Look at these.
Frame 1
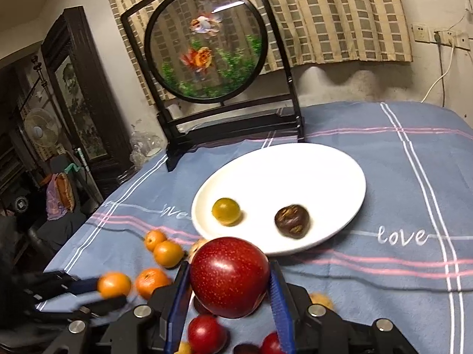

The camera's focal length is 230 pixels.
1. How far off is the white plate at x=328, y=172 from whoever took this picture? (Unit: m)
0.343 m.
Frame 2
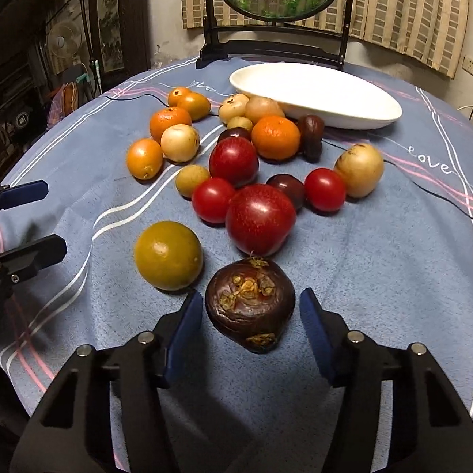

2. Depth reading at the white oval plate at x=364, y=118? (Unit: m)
0.191 m.
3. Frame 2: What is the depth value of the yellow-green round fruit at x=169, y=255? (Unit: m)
0.108 m.
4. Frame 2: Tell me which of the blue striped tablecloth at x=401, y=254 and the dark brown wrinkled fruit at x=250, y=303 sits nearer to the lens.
The dark brown wrinkled fruit.
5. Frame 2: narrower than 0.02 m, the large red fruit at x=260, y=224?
No.
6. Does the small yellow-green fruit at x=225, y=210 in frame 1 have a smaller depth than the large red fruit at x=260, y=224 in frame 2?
No.
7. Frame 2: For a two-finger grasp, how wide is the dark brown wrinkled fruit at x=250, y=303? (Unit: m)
0.043 m.
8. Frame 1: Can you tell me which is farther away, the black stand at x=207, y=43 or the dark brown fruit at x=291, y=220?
The black stand.
